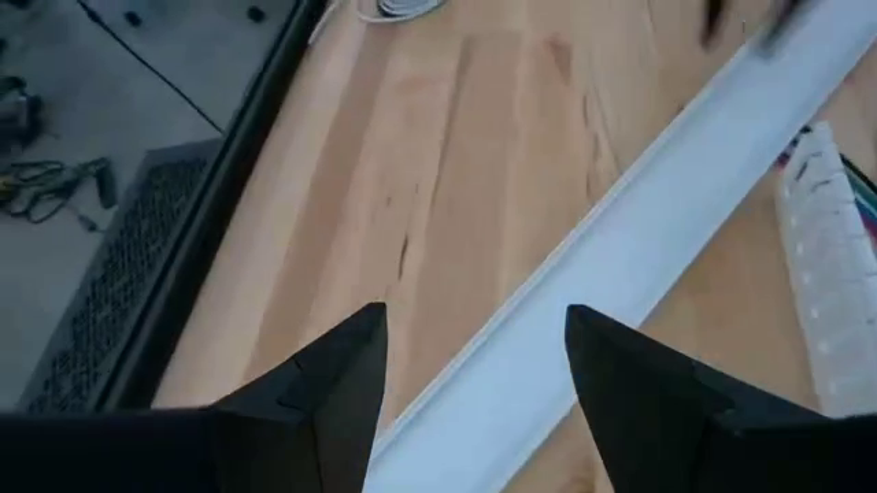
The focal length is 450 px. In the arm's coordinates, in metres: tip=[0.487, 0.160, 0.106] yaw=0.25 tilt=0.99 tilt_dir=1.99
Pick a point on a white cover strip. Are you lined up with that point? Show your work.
White cover strip: at (470, 430)
Spot straight below the gripper: (527, 430)
Offset right in the image ≈ -0.025 m
Offset up in the image ≈ 0.001 m
Image right, in the arm's axes = (cos(yaw), sin(yaw)) = (cos(0.25), sin(0.25)) = (0.969, 0.247)
Image up, in the arm's axes = (-sin(yaw), cos(yaw)) = (-0.247, 0.969)
Move = offset right × image right + offset up × image up = -0.025 × (0.969, 0.247) + 0.001 × (-0.247, 0.969) = (-0.024, -0.005) m
Goal = tip + move = (0.487, 0.160) + (-0.024, -0.005) = (0.463, 0.155) m
Distance to move = √((-0.024)² + (-0.005)²) = 0.025 m
Lined up (within 0.02 m)? 0.025 ≥ 0.02, so no
